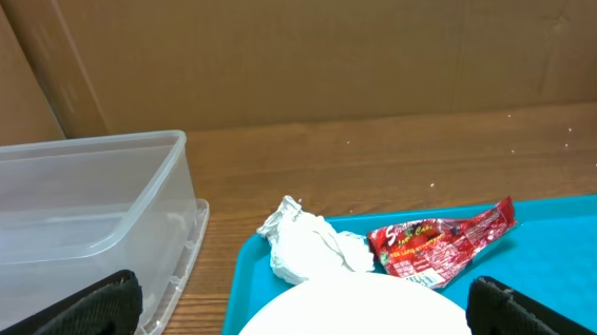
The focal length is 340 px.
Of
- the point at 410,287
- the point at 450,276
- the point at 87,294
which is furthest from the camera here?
the point at 450,276

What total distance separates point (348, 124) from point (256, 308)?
379 millimetres

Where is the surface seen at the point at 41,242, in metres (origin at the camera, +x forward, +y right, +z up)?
(0.397, -0.296, -0.087)

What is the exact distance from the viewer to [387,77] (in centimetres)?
57.1

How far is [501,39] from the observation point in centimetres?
52.4

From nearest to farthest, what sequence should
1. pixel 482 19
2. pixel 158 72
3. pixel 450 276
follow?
pixel 450 276 → pixel 482 19 → pixel 158 72

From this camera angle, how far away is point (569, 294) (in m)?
0.261

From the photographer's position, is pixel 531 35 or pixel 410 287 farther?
pixel 531 35

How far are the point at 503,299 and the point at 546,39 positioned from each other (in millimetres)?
599

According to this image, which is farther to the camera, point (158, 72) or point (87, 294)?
point (158, 72)

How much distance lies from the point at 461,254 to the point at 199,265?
0.806 ft

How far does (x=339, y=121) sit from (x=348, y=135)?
0.193ft

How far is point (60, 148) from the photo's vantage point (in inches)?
15.11

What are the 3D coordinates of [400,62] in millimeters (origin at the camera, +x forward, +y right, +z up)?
(556, 166, 172)

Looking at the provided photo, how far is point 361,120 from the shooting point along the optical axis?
60.0cm

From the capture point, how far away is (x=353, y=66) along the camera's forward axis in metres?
0.567

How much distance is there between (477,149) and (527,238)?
18.6cm

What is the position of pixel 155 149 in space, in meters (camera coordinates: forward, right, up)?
(0.371, -0.154, 0.020)

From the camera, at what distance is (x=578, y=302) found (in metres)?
0.254

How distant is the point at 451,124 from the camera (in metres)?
0.548

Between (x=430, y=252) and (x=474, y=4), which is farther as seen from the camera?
(x=474, y=4)

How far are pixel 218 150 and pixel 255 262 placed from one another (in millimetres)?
280

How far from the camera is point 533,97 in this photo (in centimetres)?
56.6
